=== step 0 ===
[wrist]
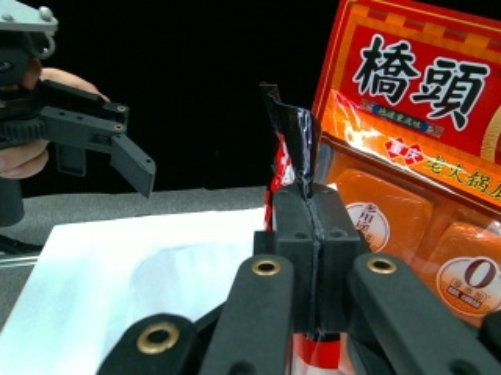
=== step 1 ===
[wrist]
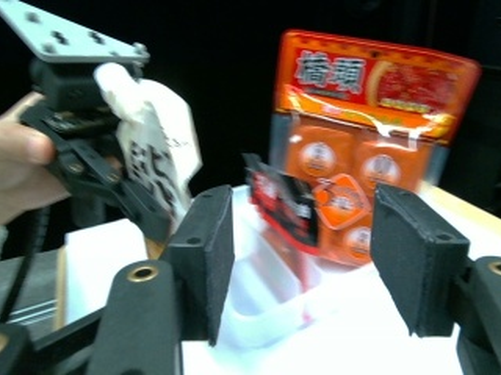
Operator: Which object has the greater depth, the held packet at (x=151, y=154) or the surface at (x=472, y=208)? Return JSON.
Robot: {"estimate": "surface at (x=472, y=208)"}
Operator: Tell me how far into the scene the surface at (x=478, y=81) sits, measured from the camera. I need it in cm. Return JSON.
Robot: {"estimate_cm": 135.9}
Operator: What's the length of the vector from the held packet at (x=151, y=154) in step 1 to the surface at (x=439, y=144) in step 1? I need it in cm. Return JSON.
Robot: {"estimate_cm": 28.4}
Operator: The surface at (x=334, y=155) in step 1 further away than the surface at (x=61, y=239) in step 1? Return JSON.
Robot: {"estimate": false}
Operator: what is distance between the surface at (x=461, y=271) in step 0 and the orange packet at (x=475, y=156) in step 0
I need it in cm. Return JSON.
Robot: {"estimate_cm": 6.4}
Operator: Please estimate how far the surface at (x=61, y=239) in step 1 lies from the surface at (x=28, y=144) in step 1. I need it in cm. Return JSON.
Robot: {"estimate_cm": 117.1}
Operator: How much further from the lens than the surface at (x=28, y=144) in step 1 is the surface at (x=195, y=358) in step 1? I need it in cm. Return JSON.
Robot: {"estimate_cm": 8.7}
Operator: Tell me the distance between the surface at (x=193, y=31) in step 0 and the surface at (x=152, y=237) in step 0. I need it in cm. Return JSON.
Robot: {"estimate_cm": 73.4}
